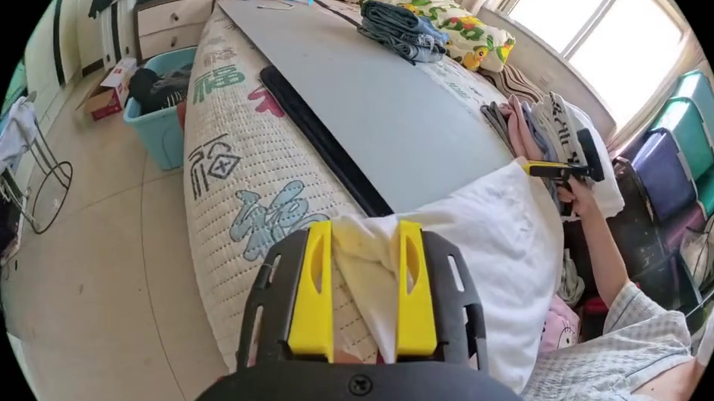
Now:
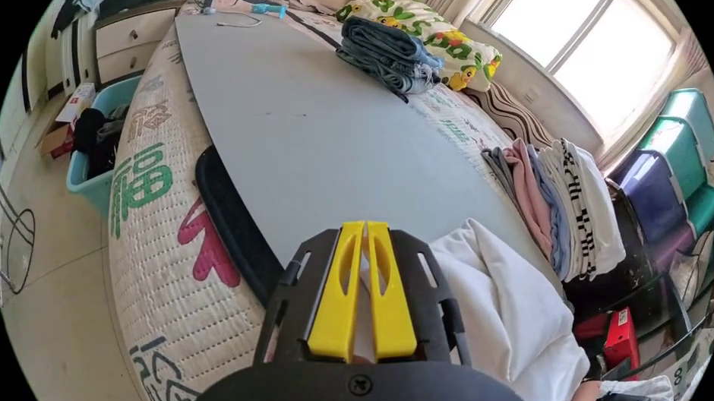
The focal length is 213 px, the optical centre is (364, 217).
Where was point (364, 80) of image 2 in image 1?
[380, 50]
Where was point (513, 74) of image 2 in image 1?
[528, 58]
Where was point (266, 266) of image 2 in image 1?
[302, 108]
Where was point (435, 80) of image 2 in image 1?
[441, 51]
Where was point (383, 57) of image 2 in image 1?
[394, 30]
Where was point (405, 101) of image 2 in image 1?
[413, 65]
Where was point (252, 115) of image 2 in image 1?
[296, 55]
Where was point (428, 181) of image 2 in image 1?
[419, 103]
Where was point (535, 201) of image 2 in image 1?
[528, 145]
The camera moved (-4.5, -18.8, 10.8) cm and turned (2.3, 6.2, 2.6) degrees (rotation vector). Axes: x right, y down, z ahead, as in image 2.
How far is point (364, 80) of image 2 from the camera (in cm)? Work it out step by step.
Same point in image 1: (380, 50)
Lens distortion: too large to triangulate
Estimated depth ~ 54.2 cm
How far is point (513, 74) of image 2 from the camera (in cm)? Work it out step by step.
Same point in image 1: (528, 58)
Lens distortion: too large to triangulate
Estimated depth ~ 137.4 cm
